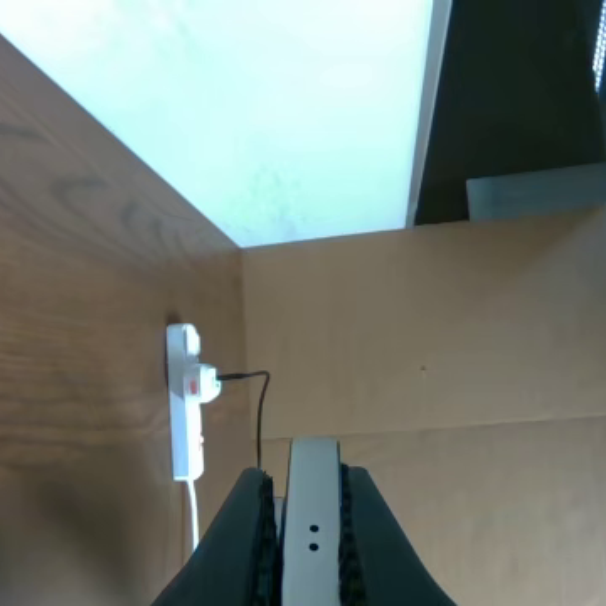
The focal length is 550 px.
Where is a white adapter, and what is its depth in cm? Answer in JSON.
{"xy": [192, 376], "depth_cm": 71.2}
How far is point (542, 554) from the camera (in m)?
0.989
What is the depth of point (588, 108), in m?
0.819
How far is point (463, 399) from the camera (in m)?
1.058
